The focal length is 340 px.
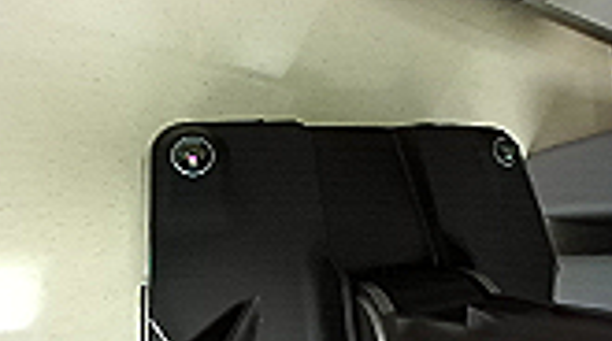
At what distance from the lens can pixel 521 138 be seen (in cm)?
107.2

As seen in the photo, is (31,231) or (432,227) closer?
(432,227)

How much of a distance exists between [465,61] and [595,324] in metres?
0.953

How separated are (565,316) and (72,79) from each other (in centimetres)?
87.3

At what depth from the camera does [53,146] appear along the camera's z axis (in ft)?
2.178

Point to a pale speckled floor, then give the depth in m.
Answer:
(79, 109), 0.689 m

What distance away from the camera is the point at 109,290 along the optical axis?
2.115ft

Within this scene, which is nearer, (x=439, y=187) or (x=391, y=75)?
(x=439, y=187)

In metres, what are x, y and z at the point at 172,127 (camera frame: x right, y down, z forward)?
(-0.178, -0.057, 0.451)

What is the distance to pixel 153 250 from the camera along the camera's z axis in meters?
0.406

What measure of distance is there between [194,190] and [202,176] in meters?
0.022

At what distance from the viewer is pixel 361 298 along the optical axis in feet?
1.273

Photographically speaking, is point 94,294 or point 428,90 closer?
point 94,294

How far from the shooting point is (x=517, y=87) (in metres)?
1.113

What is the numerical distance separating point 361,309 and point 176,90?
0.611 m

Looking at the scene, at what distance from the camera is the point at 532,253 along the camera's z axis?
0.560 metres

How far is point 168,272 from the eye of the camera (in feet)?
1.320

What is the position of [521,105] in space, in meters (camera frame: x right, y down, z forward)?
(0.704, -0.213, 1.100)
